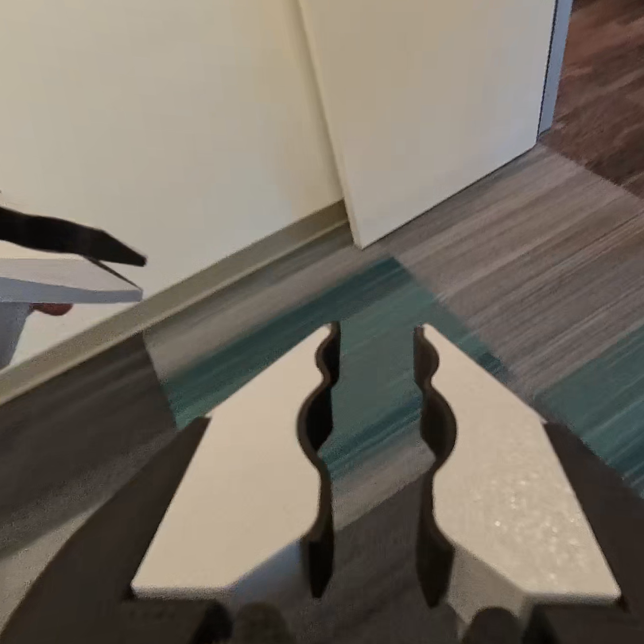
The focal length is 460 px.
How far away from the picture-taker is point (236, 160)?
5.226 ft

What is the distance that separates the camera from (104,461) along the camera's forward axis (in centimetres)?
145.6

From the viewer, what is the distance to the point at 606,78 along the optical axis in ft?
7.128

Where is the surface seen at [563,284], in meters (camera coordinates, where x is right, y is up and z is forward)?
(0.807, 0.118, 1.455)

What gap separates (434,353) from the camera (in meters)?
0.115

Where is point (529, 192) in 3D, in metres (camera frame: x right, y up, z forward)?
(0.829, 0.497, 1.783)

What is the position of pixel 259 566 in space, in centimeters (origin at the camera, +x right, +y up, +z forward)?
(-0.8, -3.5, 6.4)

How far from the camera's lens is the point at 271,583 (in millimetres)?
64

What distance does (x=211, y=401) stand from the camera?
1506 millimetres

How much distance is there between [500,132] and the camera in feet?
5.893

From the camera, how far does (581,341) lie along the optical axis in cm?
130.2

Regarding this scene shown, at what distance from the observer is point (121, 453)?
4.787ft
